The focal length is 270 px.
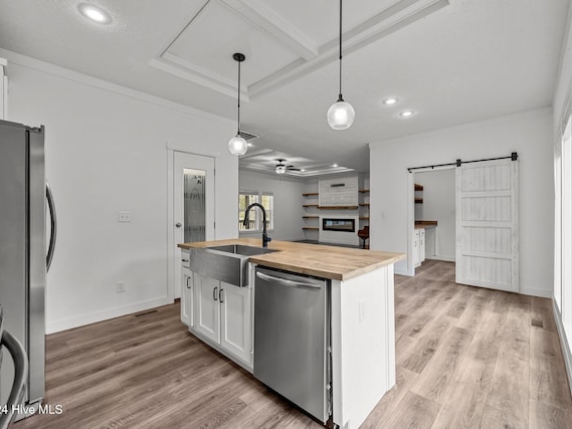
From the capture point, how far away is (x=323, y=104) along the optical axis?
3.57m

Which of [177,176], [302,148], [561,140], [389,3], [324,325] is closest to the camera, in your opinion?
[324,325]

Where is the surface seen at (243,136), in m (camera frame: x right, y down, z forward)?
(-0.77, -1.44, 5.02)

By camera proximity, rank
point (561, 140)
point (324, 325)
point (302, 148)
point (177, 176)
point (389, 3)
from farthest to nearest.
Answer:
point (302, 148), point (177, 176), point (561, 140), point (389, 3), point (324, 325)

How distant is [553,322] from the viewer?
112 inches

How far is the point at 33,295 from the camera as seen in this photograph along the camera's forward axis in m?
1.57

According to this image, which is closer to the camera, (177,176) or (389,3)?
(389,3)

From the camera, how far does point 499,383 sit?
1.86 metres

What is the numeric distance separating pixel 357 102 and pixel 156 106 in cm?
257

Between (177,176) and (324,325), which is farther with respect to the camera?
(177,176)

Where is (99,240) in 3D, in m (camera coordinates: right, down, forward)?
(-2.05, 0.29, 3.05)

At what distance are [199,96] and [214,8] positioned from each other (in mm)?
1530

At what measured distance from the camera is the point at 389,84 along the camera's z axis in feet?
9.88

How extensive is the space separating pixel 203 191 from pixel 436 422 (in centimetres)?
351

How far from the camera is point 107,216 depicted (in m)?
3.11

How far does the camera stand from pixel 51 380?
6.49ft

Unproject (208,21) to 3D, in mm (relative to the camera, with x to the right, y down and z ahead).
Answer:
(-611, -1534, 2185)

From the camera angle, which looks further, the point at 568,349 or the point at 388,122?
the point at 388,122

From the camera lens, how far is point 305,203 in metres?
11.2

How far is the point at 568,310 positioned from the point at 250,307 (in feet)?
8.77

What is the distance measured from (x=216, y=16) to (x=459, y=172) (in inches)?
162

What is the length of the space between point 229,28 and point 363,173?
7878 mm

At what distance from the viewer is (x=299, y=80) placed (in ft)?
9.75
